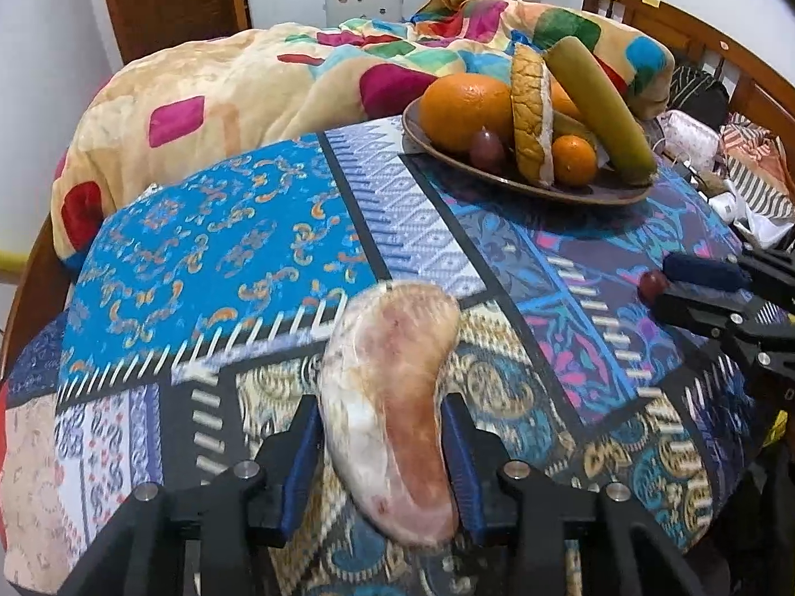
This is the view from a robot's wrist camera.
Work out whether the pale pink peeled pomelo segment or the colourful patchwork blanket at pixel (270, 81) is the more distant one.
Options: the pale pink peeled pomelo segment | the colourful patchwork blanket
the colourful patchwork blanket
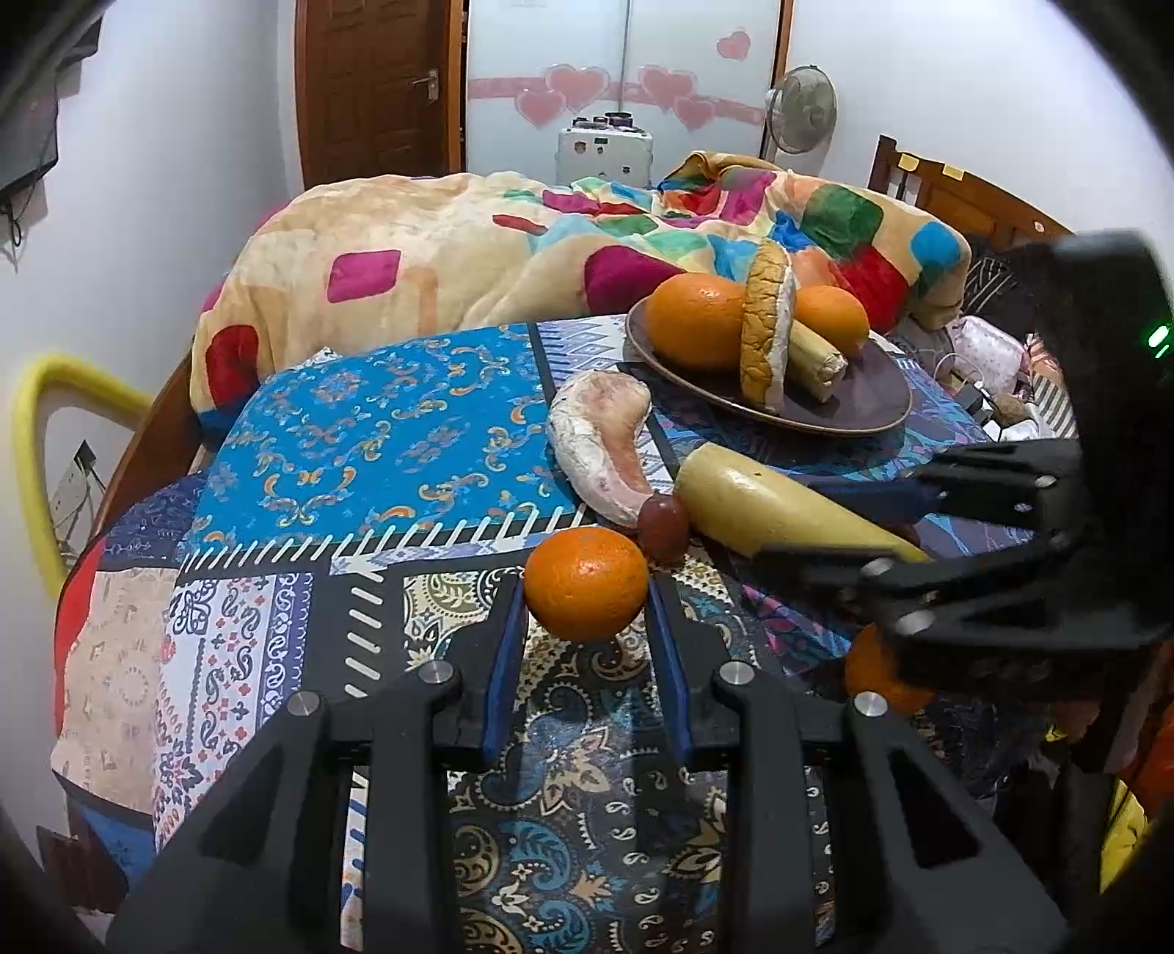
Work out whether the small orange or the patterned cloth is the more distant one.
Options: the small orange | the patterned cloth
the patterned cloth
